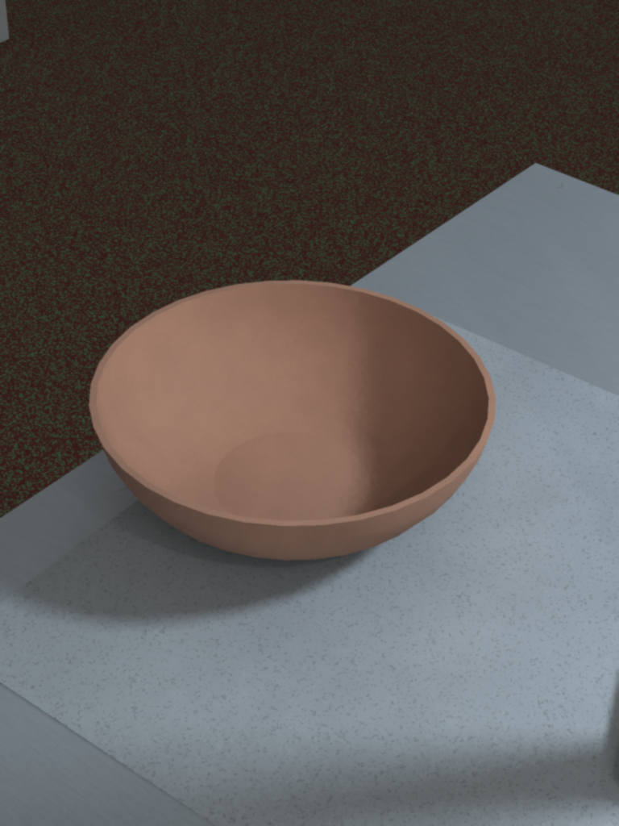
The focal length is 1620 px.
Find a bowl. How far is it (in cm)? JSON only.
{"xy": [292, 416], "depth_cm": 75.5}
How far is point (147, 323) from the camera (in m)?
0.729
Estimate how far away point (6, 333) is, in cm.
190.0
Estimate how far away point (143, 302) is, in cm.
195.6
